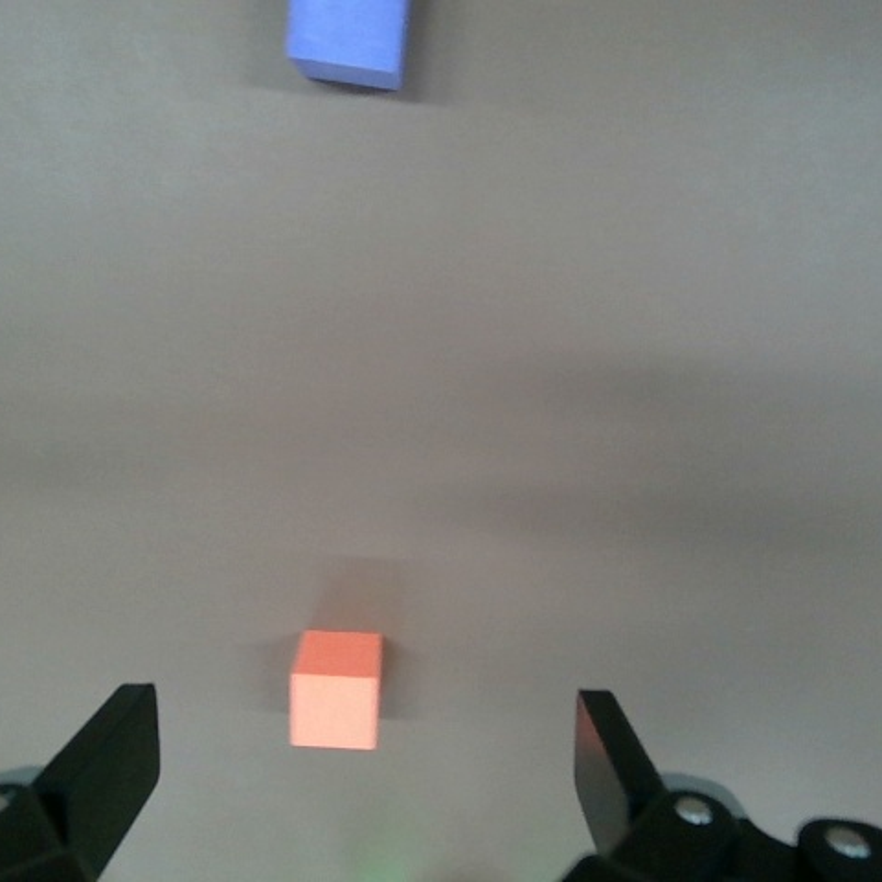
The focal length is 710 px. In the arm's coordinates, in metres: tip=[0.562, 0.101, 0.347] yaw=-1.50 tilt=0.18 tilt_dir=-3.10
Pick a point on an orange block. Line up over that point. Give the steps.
Orange block: pixel (337, 689)
Going straight down, the gripper lands at: (401, 385)
Gap right in the picture: about -0.049 m
Gap up in the picture: about -0.211 m
Picture right, in the arm's axes = (cos(yaw), sin(yaw)) = (cos(-1.50), sin(-1.50)) = (0.071, -0.997)
Picture up, in the arm's axes = (-sin(yaw), cos(yaw)) = (0.997, 0.071)
Move = gap right * picture right + gap up * picture up = -0.049 * (0.071, -0.997) + (-0.211) * (0.997, 0.071) = (-0.214, 0.034) m
Target = tip + move = (0.562, 0.101) + (-0.214, 0.034) = (0.348, 0.135) m
Length of the move = sqrt((-0.214)^2 + 0.034^2) = 0.217 m
Lined up to begin with (within 0.02 m)? 0.217 >= 0.02, so no
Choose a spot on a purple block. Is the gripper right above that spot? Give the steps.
Purple block: pixel (351, 43)
Going straight down, the gripper lands at: (401, 385)
Gap right in the picture: about -0.023 m
Gap up in the picture: about 0.202 m
Picture right, in the arm's axes = (cos(yaw), sin(yaw)) = (cos(-1.50), sin(-1.50)) = (0.071, -0.997)
Picture up, in the arm's axes = (-sin(yaw), cos(yaw)) = (0.997, 0.071)
Move = gap right * picture right + gap up * picture up = -0.023 * (0.071, -0.997) + 0.202 * (0.997, 0.071) = (0.200, 0.037) m
Target = tip + move = (0.562, 0.101) + (0.200, 0.037) = (0.762, 0.138) m
Length of the move = sqrt(0.200^2 + 0.037^2) = 0.203 m
Lined up (within 0.02 m)? 0.203 >= 0.02, so no
